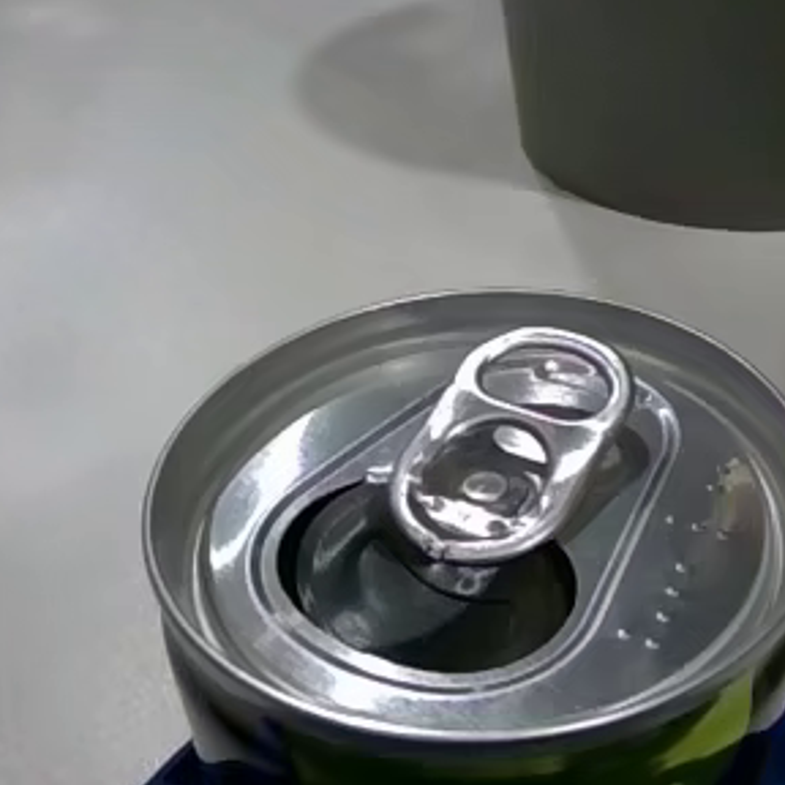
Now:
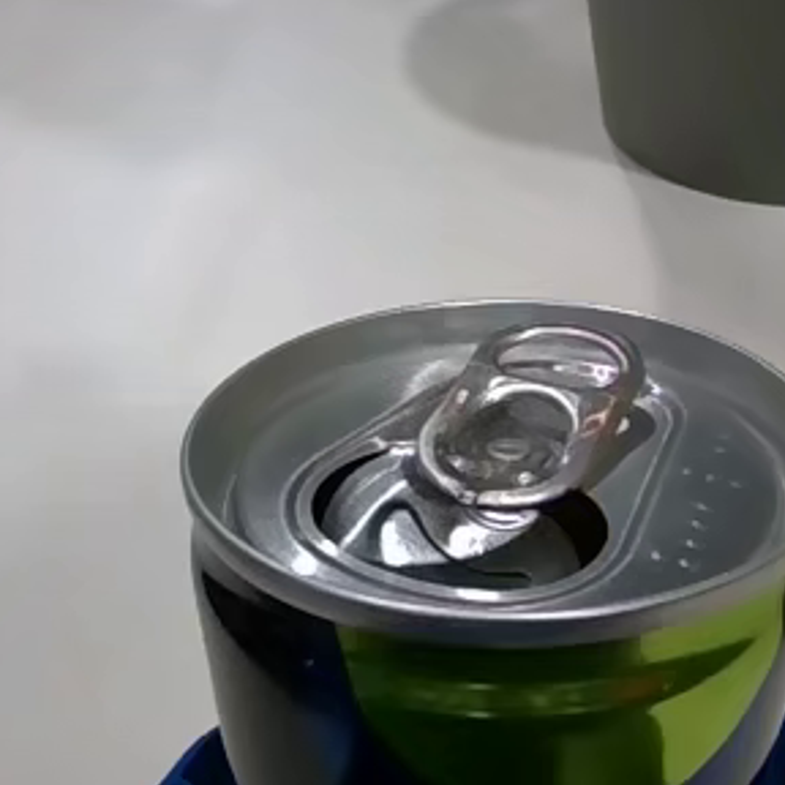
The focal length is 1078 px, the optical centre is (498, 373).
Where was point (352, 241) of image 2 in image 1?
[239, 273]
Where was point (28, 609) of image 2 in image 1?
out of view
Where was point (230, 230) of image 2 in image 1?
[92, 263]
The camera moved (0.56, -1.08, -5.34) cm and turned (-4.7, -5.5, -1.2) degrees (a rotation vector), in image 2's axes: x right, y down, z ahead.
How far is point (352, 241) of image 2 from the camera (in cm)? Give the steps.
In image 1: (239, 273)
Lens distortion: small
Without the rotation = (239, 273) rotated by (4.7, 5.5, 1.2) degrees = (347, 181)
Disparity in y = 181 - 241 = -60 px
Pixels from centre = 181 - 373 = -192 px
Depth = (focal length * move down - pixels from centre * move ahead) / disparity = (1078 * (-1.08) - (-192) * (-5.34)) / (-60) = (-1164.24 - 1025.28) / (-60) = -2189.52 / (-60) = 36.5 cm
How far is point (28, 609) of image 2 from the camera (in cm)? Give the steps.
In image 1: out of view, so can't triangulate
Depth ≈ 25.4 cm
